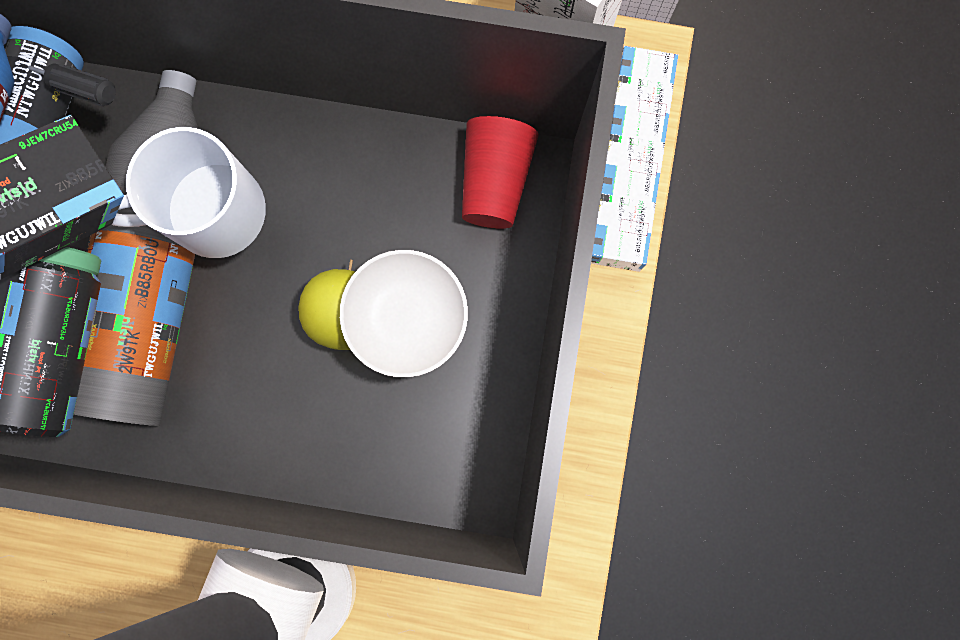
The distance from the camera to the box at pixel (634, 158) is 0.832 m.
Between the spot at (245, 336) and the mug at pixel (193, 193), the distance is 0.143 m.
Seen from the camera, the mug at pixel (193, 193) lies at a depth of 0.776 m.
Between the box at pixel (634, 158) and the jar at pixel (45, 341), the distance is 0.516 m.
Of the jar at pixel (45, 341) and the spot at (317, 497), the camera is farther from the spot at (317, 497).
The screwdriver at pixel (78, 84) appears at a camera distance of 0.734 m.
